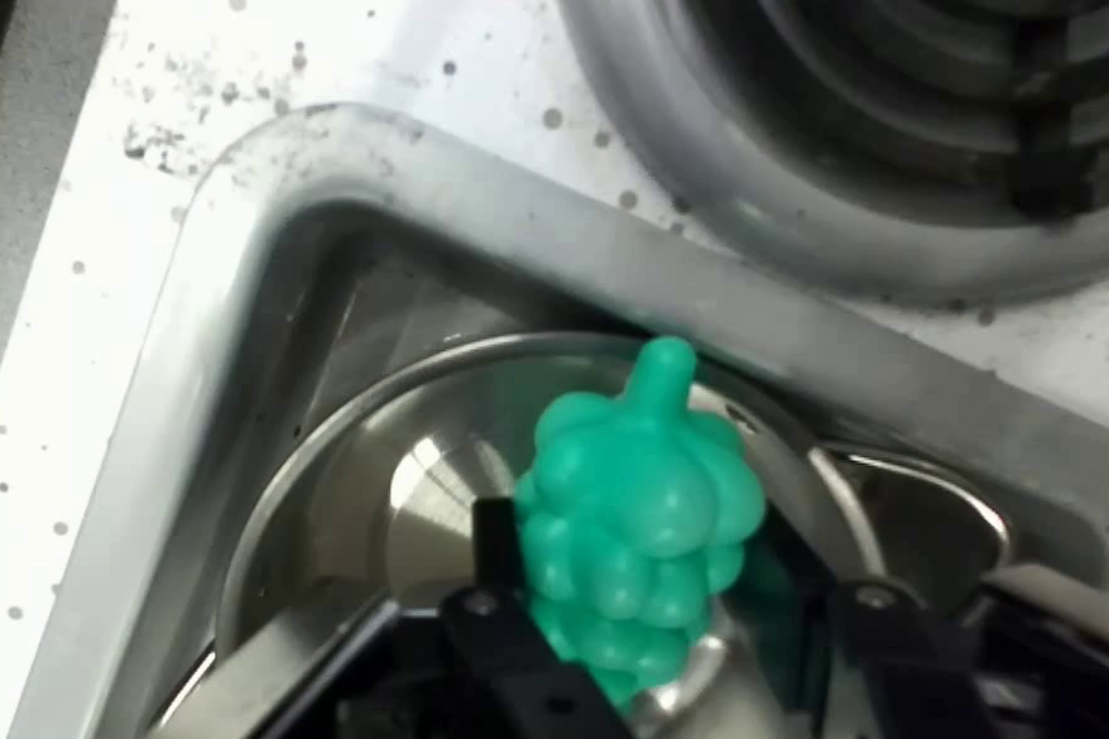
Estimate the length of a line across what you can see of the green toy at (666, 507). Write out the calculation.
Physical size ~ 3.8 cm
Edges: (528, 583), (746, 464)
Apparent size = sqrt((746 - 528)**2 + (583 - 464)**2) = 248 px
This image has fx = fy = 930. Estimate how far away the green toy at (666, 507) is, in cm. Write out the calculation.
Depth = focal length * physical size / apparent size = 930 * 3.8 / 248 = 14.2 cm
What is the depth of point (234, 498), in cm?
18.4
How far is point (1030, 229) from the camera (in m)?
0.14
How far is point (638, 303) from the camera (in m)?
0.16
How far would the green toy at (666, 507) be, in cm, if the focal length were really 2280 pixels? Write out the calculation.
Depth = focal length * physical size / apparent size = 2280 * 3.8 / 248 = 34.9 cm
